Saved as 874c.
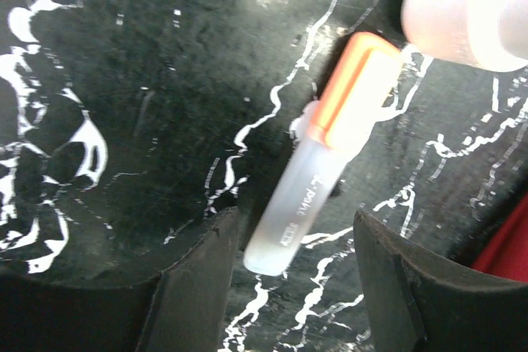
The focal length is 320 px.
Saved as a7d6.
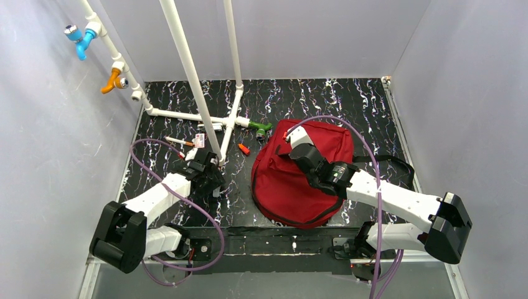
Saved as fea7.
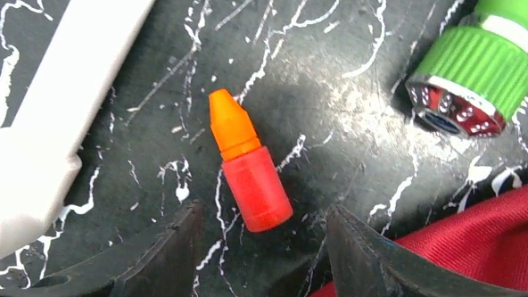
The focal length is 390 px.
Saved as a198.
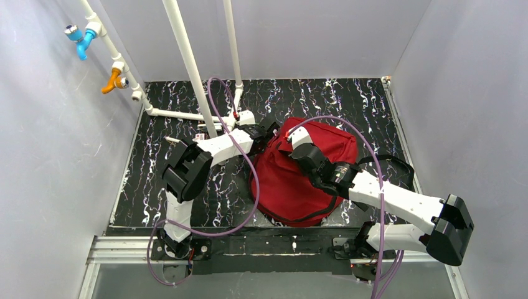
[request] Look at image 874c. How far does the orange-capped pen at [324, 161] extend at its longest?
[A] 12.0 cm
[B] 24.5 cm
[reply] [A] 12.0 cm
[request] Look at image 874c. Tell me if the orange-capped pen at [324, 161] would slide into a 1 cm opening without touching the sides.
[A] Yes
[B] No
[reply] [B] No
